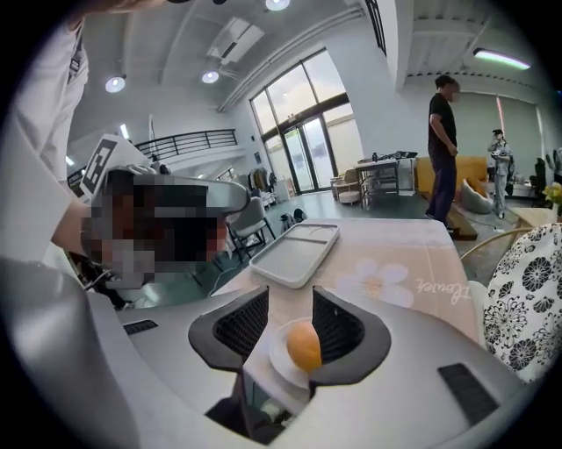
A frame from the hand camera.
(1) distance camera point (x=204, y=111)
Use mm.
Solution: I'd say 3879 millimetres.
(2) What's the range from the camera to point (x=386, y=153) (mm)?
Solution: Estimated at 2487 millimetres.
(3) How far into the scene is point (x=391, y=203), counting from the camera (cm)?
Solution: Maybe 205.9 centimetres.
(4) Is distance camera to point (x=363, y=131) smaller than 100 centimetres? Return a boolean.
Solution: false
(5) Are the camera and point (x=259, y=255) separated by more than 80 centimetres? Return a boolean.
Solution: false
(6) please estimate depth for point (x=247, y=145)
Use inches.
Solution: Around 191.2 inches.
